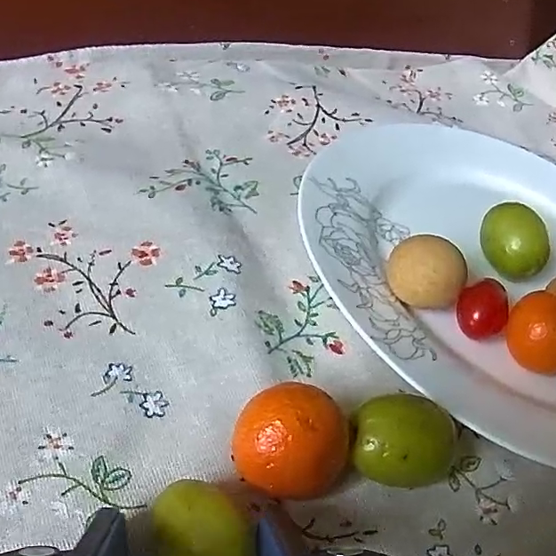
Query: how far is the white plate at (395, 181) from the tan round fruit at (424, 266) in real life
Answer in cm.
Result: 8.1 cm
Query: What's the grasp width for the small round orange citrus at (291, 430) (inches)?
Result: 1.2 in
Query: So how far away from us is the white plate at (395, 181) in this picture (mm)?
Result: 280 mm
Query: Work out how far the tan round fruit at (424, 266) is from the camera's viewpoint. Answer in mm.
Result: 216 mm
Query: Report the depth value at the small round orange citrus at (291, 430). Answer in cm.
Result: 16.5 cm
